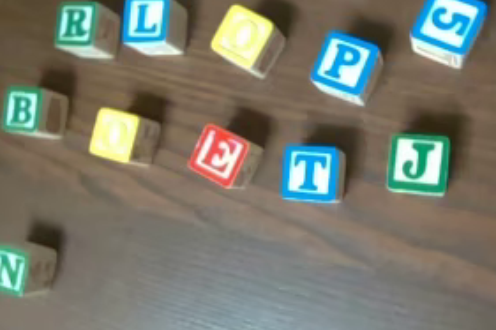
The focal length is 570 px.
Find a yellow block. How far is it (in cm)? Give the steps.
Position in the image: (115, 126)
Edges: (108, 157), (120, 111)
Size in the image = √((120 - 108)² + (157 - 111)²) = 48 px
Real size ≈ 3.0 cm
Distance = focal length × real size / size in the image = 570 × 3.0 / 48 = 35.6 cm
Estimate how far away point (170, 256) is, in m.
0.375
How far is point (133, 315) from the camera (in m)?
0.381
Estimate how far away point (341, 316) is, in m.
0.337
